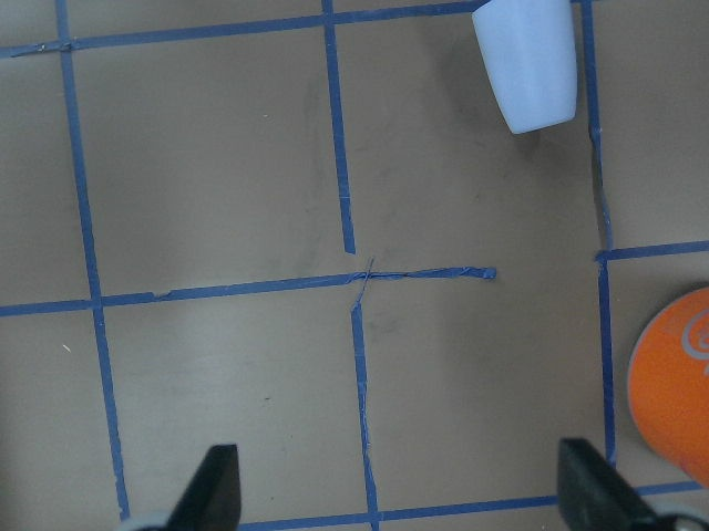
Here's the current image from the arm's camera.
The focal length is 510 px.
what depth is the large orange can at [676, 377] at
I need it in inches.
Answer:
About 16.5 in from the camera.
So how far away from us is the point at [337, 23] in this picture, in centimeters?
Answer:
Around 46.5 cm.
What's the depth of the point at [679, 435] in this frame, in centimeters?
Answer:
It's roughly 41.4 cm from the lens.
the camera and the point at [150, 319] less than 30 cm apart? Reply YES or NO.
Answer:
NO
